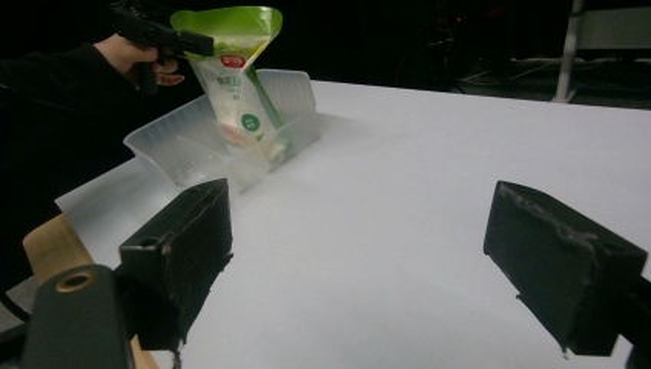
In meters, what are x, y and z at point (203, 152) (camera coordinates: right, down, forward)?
(-0.156, -0.040, 0.428)

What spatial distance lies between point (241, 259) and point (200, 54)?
0.253 meters

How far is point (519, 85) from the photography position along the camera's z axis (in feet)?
5.884

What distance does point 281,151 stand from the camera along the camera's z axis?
455 millimetres

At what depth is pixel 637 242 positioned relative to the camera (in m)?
0.248

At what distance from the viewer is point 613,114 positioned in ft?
1.225

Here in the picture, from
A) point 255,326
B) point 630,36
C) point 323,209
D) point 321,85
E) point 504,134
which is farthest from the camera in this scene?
point 630,36

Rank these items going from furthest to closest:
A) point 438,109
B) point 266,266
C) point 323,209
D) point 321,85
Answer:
1. point 321,85
2. point 438,109
3. point 323,209
4. point 266,266

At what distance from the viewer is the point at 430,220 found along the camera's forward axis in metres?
0.315

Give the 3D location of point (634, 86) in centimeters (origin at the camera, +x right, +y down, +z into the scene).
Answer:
(139.6, -43.8, 149.6)

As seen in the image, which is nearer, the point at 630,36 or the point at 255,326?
the point at 255,326

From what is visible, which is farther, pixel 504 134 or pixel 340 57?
pixel 340 57

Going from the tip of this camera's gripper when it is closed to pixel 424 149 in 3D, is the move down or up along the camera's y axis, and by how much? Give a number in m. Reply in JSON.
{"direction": "up", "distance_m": 0.049}

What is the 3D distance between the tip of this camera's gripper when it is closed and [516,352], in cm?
17.8

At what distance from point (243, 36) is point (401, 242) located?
0.296 meters

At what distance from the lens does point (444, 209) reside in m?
0.322

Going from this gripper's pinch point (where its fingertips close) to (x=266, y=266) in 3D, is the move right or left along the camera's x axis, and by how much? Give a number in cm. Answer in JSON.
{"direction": "left", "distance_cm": 6.5}

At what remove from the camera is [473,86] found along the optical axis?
6.319ft

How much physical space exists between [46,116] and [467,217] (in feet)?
1.609

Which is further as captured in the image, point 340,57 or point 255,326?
point 340,57

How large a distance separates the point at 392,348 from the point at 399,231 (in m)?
0.111

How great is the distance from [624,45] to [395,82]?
3.034 feet

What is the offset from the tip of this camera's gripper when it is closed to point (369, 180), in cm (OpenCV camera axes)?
(4.3, -1.1, 27.5)

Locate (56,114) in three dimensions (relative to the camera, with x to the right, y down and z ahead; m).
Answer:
(-0.330, -0.085, 0.406)

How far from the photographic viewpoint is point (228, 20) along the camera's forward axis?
39.6cm

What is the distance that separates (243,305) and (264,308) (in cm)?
2.2

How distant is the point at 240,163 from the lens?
409 mm
